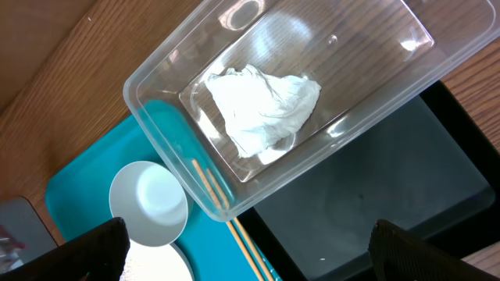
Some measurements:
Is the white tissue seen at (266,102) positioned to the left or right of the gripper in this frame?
right

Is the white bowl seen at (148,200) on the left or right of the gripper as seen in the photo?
left

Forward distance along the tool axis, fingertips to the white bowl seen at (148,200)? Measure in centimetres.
24.1 centimetres

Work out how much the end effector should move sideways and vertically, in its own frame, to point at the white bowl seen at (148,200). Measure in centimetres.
left by 15.3 centimetres / down by 17.4 centimetres

